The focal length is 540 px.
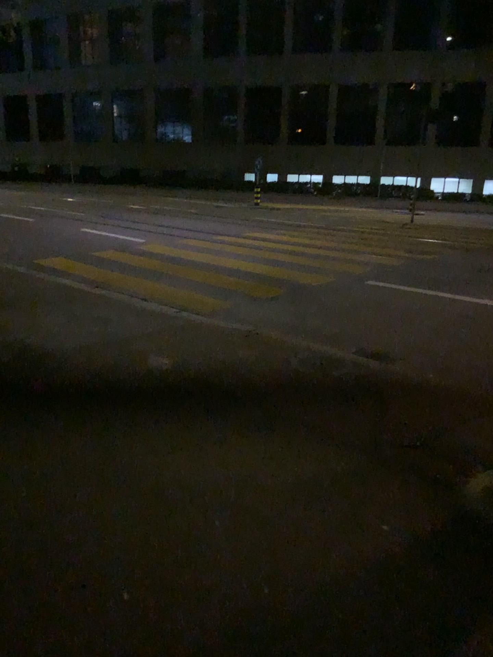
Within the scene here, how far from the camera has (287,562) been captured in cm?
215

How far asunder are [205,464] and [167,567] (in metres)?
0.82

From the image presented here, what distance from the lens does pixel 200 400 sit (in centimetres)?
384

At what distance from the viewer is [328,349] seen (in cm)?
499

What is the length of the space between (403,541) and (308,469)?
69 cm

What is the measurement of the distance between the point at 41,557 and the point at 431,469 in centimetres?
192

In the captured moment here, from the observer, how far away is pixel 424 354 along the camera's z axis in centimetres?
493

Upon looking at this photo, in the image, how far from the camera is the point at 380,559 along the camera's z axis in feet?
7.09

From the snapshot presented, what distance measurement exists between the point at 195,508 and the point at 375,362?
8.60 feet

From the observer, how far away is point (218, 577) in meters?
2.06

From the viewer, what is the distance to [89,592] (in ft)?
6.47

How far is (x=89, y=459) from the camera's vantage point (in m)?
2.93

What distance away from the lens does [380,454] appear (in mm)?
3021

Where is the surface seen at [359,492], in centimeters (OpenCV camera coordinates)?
(55, 83, 263)

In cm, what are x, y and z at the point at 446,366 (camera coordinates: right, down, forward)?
(169, 38, 458)

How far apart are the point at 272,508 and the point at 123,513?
674mm

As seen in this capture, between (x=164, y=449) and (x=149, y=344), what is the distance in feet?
6.64

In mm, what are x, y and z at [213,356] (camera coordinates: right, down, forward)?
(-279, 306, 4691)

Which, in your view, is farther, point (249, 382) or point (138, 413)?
point (249, 382)
